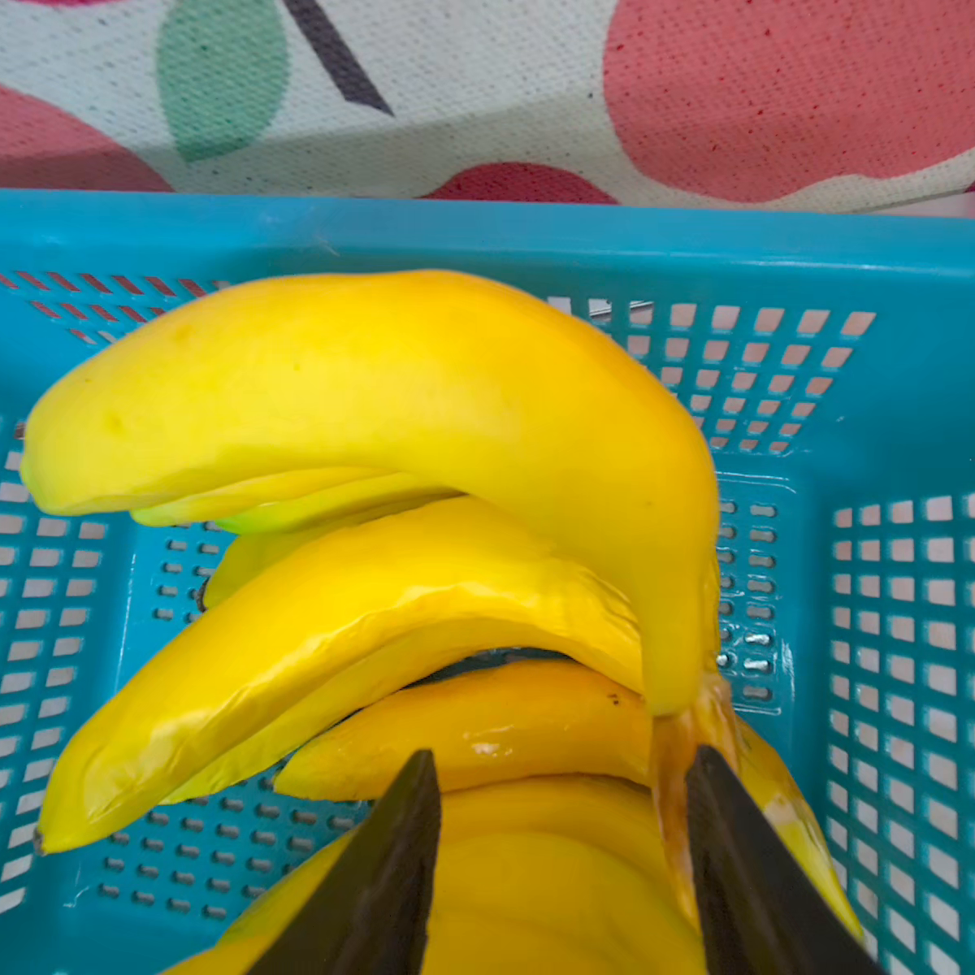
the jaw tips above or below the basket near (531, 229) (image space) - Below.
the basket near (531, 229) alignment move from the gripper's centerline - 0.7 centimeters to the left, then 7.9 centimeters up.
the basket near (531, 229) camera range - 12.5 centimeters.
